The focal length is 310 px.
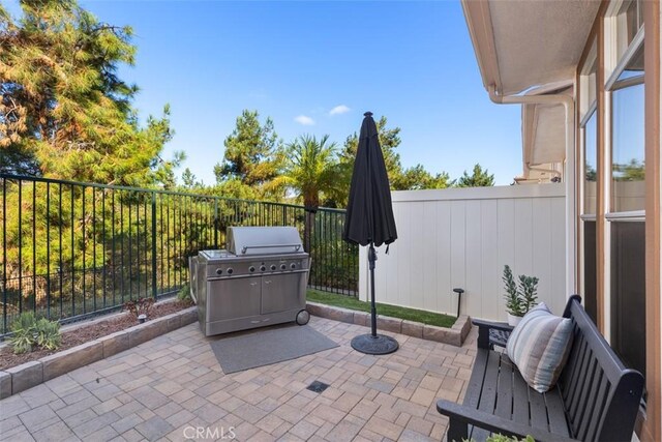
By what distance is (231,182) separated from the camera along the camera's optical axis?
492 inches

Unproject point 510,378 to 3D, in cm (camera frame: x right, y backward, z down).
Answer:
(114, -198, 100)

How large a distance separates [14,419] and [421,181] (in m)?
21.3

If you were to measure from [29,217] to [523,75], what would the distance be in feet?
27.5

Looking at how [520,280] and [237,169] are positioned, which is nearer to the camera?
[520,280]

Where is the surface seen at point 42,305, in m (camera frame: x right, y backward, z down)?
(-5.68, -6.12, 1.67)

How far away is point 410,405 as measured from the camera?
237cm

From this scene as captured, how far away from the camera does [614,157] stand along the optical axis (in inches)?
74.0

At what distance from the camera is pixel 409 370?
9.56ft

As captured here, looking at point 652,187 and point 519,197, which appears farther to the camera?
point 519,197

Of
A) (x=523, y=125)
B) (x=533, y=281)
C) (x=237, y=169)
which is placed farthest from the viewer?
(x=237, y=169)

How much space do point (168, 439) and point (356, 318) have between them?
2568 mm

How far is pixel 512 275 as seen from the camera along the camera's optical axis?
3.85m

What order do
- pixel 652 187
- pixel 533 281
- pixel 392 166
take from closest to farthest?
pixel 652 187 → pixel 533 281 → pixel 392 166

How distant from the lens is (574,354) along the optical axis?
5.68 feet

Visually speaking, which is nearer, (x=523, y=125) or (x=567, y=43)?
(x=567, y=43)

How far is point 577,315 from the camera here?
1.83 meters

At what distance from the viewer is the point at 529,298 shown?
11.1 ft

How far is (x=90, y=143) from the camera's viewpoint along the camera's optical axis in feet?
25.3

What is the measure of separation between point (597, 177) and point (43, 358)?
4.61 metres

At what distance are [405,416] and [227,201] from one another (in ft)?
14.2

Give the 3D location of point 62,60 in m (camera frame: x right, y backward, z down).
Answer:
(-6.61, -7.65, -3.95)

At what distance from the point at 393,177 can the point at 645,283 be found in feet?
56.5
